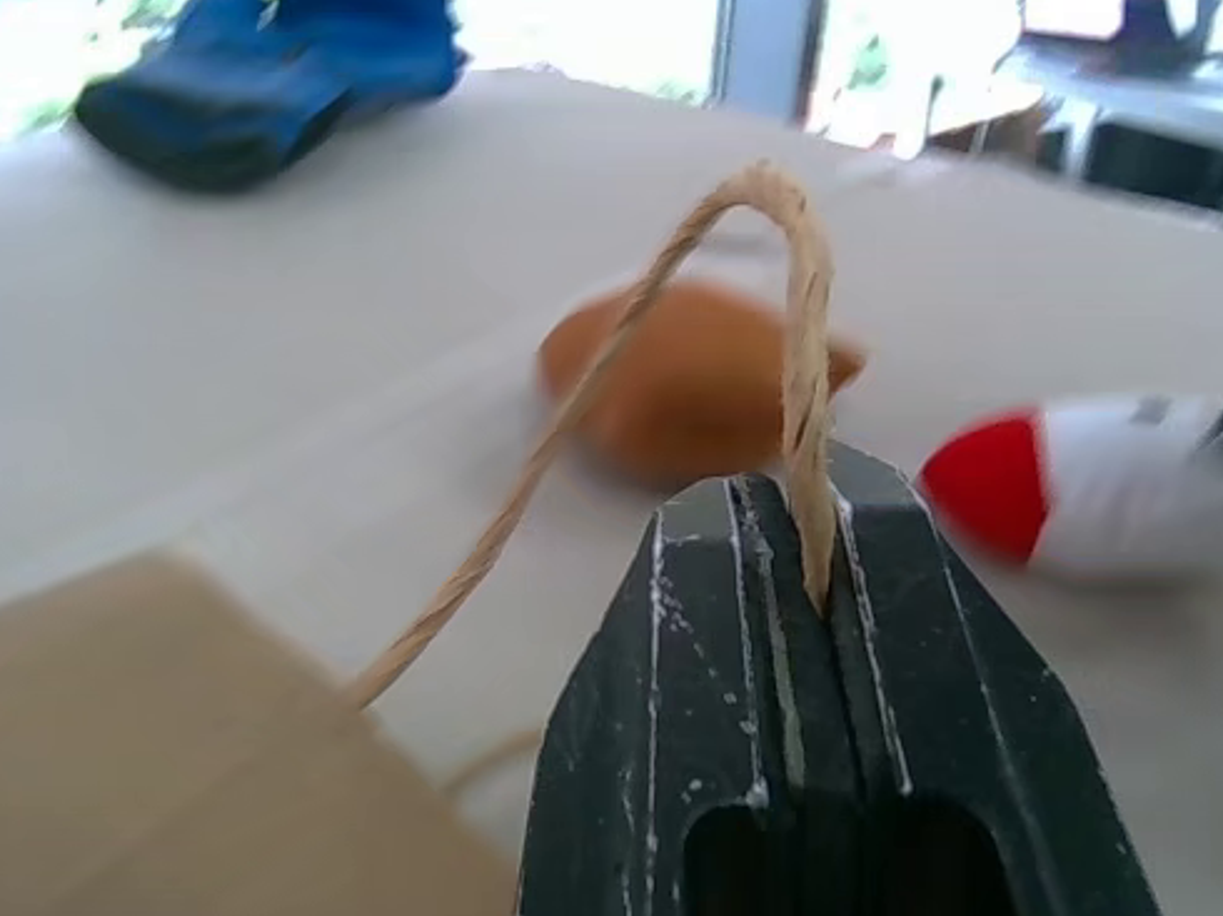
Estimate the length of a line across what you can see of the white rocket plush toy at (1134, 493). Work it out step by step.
Actual span ≈ 4.9 cm
Edge pixels: (1134, 398), (1134, 582)
Apparent span = 582 − 398 = 184 px
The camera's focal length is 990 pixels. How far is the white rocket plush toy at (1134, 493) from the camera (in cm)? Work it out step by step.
Distance from the camera = focal length × actual span / apparent span = 990 × 4.9 / 184 = 26.4 cm
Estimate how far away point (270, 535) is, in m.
0.261
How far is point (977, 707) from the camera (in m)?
0.060
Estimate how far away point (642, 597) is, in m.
0.069
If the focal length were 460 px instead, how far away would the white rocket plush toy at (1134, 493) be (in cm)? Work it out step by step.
Distance from the camera = focal length × actual span / apparent span = 460 × 4.9 / 184 = 12.2 cm
